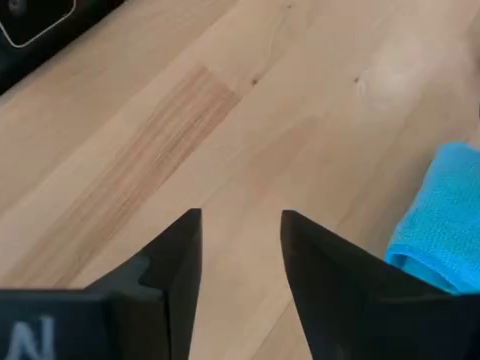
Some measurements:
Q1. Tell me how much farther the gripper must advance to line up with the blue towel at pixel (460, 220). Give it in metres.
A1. 0.060

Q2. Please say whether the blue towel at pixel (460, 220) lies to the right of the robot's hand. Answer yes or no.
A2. yes

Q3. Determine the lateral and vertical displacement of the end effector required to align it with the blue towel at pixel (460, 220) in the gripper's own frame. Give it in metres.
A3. right by 0.124; down by 0.026

